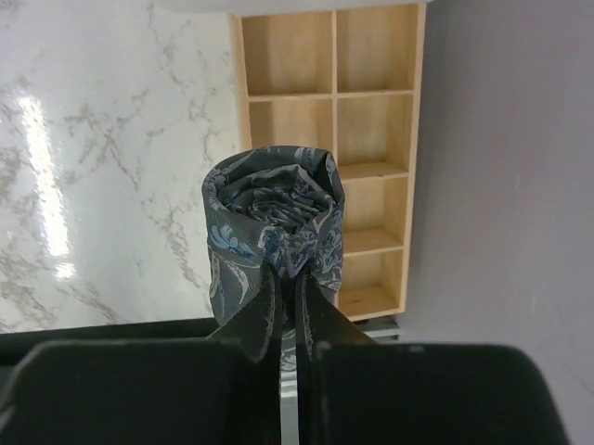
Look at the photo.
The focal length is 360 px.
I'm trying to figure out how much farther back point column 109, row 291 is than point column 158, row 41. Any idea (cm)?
6.3

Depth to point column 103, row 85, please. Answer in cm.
31.3

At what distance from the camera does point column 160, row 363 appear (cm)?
3.3

